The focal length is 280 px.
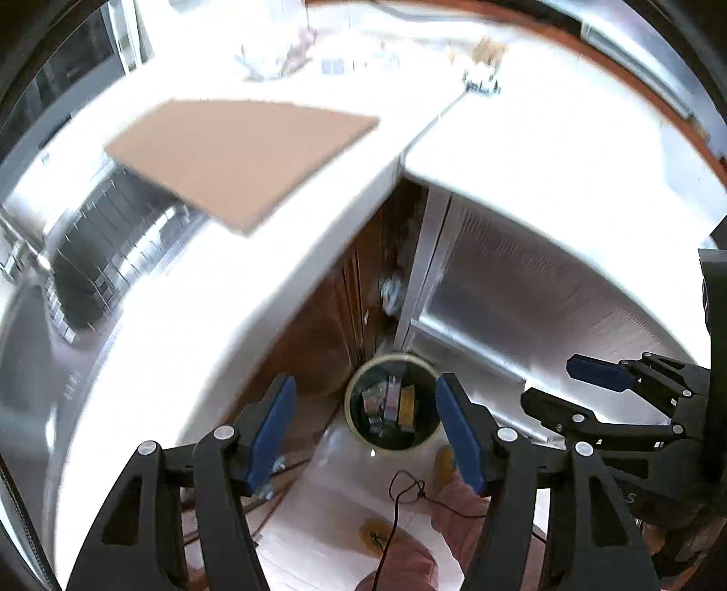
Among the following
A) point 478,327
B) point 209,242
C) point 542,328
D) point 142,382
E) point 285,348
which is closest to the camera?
point 142,382

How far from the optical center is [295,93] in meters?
0.26

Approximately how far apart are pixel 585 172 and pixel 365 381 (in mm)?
597

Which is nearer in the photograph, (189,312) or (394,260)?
(189,312)

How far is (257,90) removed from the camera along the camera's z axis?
27.9 centimetres

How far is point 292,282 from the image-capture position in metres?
0.16

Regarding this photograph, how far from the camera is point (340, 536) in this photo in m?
0.60

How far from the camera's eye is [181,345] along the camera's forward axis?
131 millimetres

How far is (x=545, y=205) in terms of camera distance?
16.9 cm

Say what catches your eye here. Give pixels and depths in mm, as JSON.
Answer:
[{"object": "brown flat board", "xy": [241, 155], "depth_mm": 191}, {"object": "round cream-rimmed bin", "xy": [349, 403], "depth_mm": 572}, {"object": "yellow-brown box", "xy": [405, 405], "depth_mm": 679}, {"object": "white countertop", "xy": [282, 282], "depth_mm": 149}]

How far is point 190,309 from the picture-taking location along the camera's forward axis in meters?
0.14

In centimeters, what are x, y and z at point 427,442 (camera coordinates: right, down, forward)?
(14.1, 28.4, 54.5)

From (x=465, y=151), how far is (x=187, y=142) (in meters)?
0.28

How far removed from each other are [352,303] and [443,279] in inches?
4.62

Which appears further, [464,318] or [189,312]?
[464,318]

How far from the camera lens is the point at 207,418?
13.1cm

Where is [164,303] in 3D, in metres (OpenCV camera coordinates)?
(-0.121, -0.003, 0.142)

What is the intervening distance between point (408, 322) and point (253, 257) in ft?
1.14
